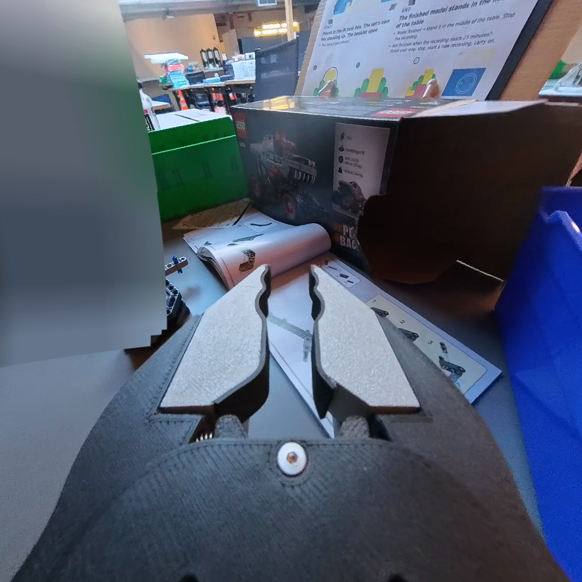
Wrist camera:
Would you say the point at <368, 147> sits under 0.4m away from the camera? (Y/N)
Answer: Y
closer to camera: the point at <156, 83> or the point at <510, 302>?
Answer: the point at <510, 302>
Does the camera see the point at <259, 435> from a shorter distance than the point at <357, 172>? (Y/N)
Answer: Y
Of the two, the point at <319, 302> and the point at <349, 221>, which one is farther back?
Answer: the point at <349, 221>
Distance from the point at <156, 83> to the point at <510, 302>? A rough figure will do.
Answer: 6.90m
